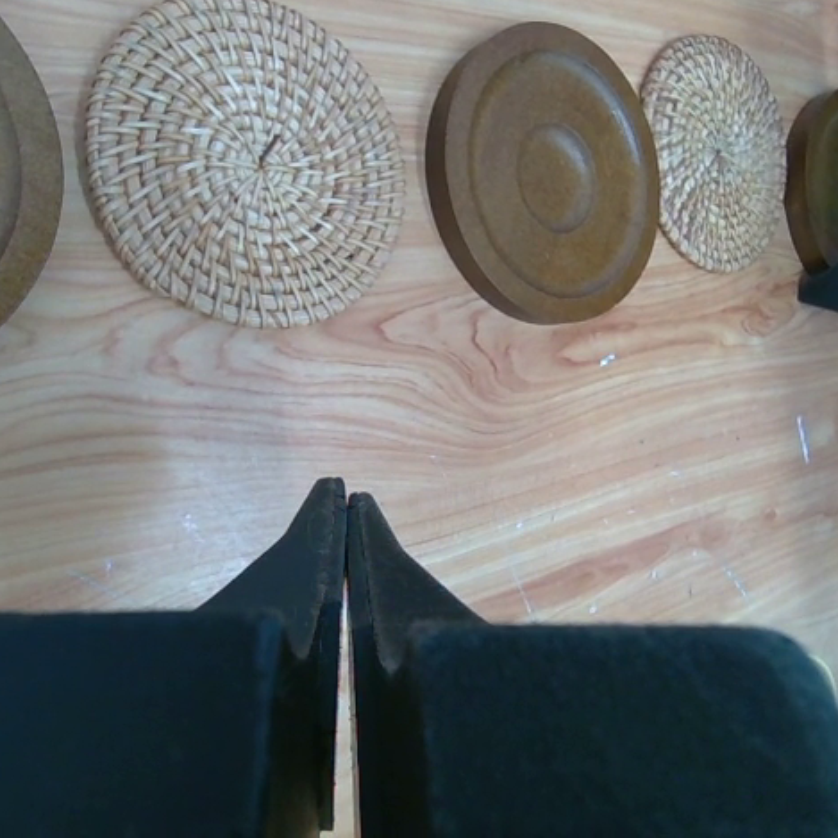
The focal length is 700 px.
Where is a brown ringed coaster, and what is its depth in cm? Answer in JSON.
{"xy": [542, 175], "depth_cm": 25.8}
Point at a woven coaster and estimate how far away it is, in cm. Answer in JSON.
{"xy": [249, 175], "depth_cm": 20.5}
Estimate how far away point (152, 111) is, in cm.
19.1
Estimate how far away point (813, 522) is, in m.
0.37
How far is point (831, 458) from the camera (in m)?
0.38
